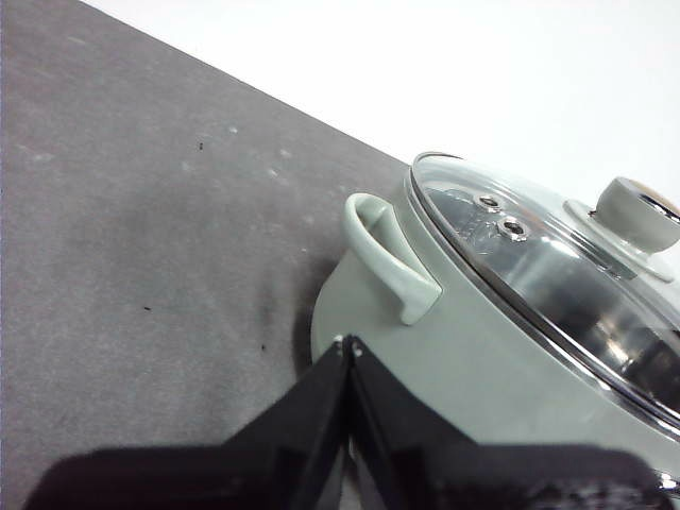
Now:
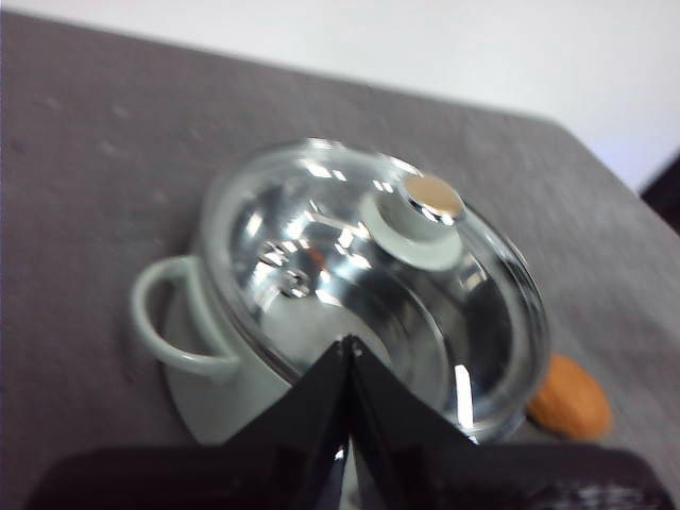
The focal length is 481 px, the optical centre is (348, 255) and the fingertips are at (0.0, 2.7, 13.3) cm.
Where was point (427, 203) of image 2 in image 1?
[656, 200]
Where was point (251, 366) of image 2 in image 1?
[459, 294]
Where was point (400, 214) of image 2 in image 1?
[621, 207]
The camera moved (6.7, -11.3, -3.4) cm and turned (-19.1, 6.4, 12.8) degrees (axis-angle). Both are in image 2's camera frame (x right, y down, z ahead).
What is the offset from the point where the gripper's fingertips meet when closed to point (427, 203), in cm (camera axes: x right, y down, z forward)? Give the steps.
Match in image 1: (656, 200)
Lens distortion: small
Corrected for the turn = (656, 200) rotated by (19.1, -6.4, -12.8) degrees = (578, -33)
Parallax in y = -33 - 203 = -236 px
Pixels from centre = -33 - 255 = -288 px
Depth = (focal length · move down - pixels from centre · move ahead) / parallax = (481 · (-11.3) - (-288) · (-3.4)) / (-236) = (-5435.3 - 979.2) / (-236) = -6414.5 / (-236) = 27.2 cm
Right of the camera = (x - centre x) · depth / focal length = (427 - 348) · 27.2 / 481 = 4.5 cm
Down from the camera = (y - centre y) · depth / focal length = (203 - 255) · 27.2 / 481 = -2.9 cm
Offset = (right, down, depth) - fingertips = (4.5, -2.9, 27.2) - (0.0, 2.7, 13.3) = (4.5, -5.6, 13.9) cm
Between the fingers? no
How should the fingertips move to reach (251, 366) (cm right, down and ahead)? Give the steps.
Match in image 1: (459, 294)
Lens distortion: small
Corrected for the turn = (459, 294) rotated by (19.1, -6.4, -12.8) degrees = (394, 113)
Parallax in y = 113 - 366 = -253 px
Pixels from centre = 113 - 255 = -142 px
Depth = (focal length · move down - pixels from centre · move ahead) / parallax = (481 · (-11.3) - (-142) · (-3.4)) / (-253) = (-5435.3 - 482.8) / (-253) = -5918.1 / (-253) = 23.4 cm
Right of the camera = (x - centre x) · depth / focal length = (251 - 348) · 23.4 / 481 = -4.7 cm
Down from the camera = (y - centre y) · depth / focal length = (366 - 255) · 23.4 / 481 = 5.4 cm
Offset = (right, down, depth) - fingertips = (-4.7, 5.4, 23.4) - (0.0, 2.7, 13.3) = (-4.7, 2.7, 10.1) cm
Between the fingers? no
